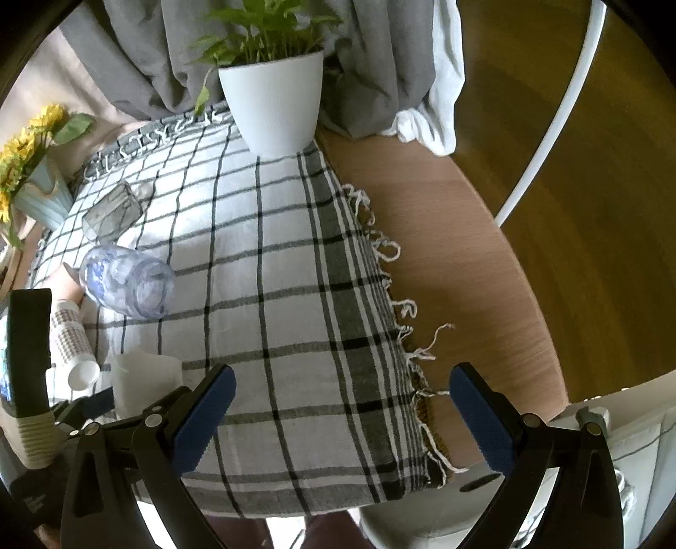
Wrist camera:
<question>Depth estimate for the point at 414,88, please. (Unit: mm) Digits only.</question>
<answer>283</answer>
<question>Can you tell if the point at 312,141 is closer to the camera than the point at 547,327? (Y/N)</question>
<answer>N.</answer>
<question>How far does the point at 286,484 lie from the point of view of this shot in mm? Digits only.</question>
<answer>161</answer>
